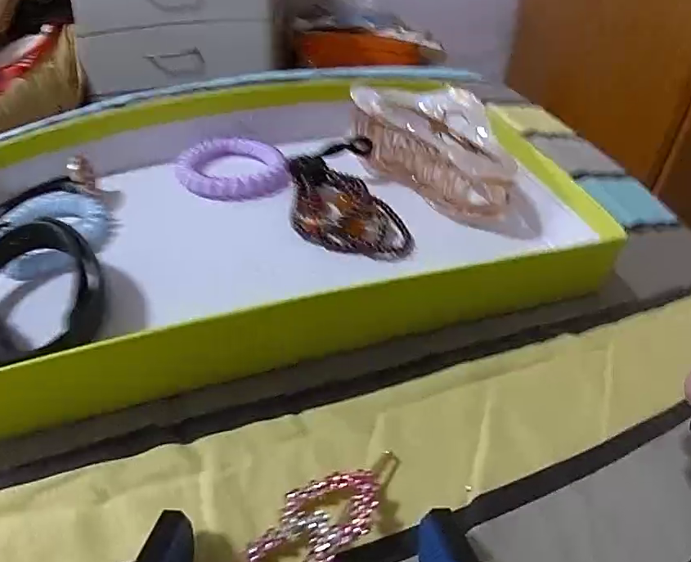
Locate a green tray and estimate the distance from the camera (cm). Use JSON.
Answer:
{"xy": [229, 367], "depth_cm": 14.3}

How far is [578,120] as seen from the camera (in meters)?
0.919

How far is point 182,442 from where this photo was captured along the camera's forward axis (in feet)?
0.436

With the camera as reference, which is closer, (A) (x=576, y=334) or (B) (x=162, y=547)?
(B) (x=162, y=547)

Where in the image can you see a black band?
(29, 294)

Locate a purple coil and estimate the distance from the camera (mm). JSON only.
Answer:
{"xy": [233, 171], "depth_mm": 239}

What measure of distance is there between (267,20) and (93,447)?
910 mm

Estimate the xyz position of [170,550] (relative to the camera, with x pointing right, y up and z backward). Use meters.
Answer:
(-0.036, -0.054, -0.087)

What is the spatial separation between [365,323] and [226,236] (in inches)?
3.03

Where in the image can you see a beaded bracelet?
(347, 220)

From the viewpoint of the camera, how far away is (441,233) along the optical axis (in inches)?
8.56

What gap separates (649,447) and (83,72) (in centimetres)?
107.4

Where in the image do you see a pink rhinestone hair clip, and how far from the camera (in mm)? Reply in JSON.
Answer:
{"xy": [307, 551], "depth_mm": 114}

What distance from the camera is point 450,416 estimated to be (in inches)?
5.91

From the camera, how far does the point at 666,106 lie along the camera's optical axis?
0.618 metres

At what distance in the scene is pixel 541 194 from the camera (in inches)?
9.03

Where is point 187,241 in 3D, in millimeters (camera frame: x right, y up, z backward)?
(-62, 17, -195)

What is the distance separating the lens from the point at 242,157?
0.820ft

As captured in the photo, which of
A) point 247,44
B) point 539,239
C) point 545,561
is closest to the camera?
point 545,561

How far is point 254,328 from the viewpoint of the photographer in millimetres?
134

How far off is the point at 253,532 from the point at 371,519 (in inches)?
1.24
